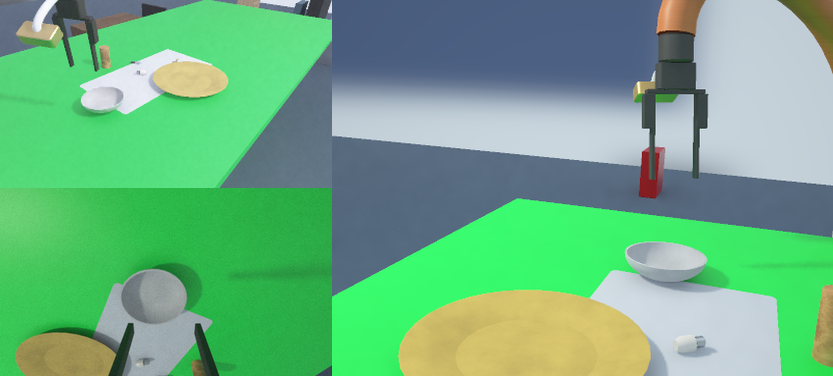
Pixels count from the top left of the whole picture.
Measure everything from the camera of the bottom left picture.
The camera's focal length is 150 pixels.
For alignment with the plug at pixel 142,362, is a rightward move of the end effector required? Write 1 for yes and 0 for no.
0

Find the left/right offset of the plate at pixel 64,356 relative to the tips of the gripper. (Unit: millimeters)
Left by 249 mm.

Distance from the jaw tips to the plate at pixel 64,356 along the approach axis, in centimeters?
About 14.8 cm.

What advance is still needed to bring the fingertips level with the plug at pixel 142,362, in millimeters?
About 148 mm.

